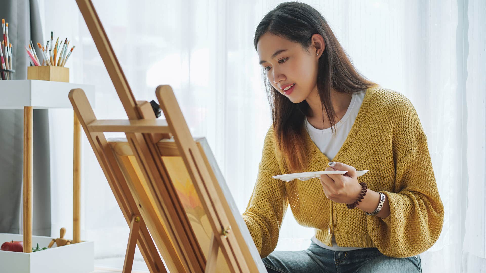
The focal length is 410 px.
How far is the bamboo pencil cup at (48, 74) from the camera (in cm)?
191.0
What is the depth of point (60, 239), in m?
2.02
